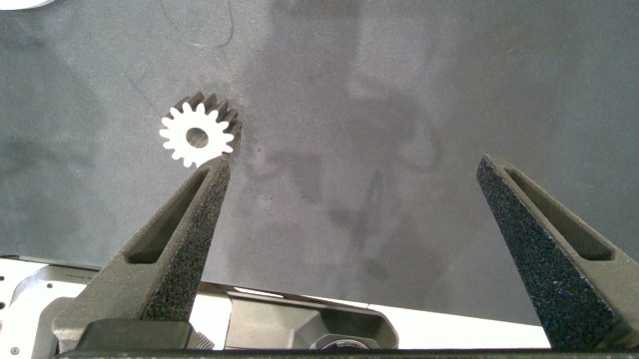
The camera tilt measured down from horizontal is 62°.
